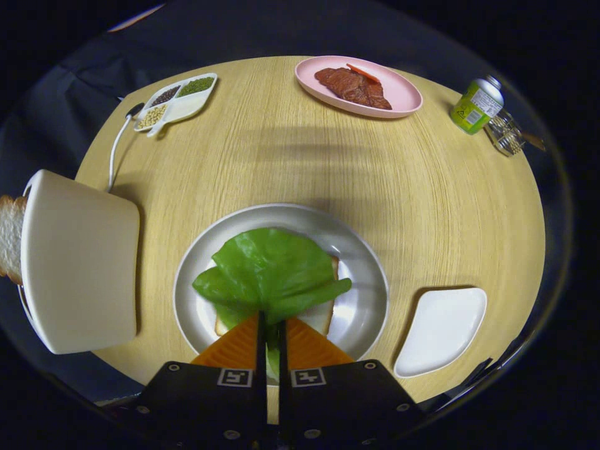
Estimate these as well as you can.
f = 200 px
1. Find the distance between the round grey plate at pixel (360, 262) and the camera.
roughly 18.2 cm
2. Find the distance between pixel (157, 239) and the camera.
roughly 21.1 cm
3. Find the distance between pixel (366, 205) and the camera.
roughly 21.4 cm
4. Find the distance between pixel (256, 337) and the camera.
roughly 10.2 cm
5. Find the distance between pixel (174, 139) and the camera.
roughly 25.2 cm
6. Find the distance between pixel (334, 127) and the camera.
roughly 24.4 cm
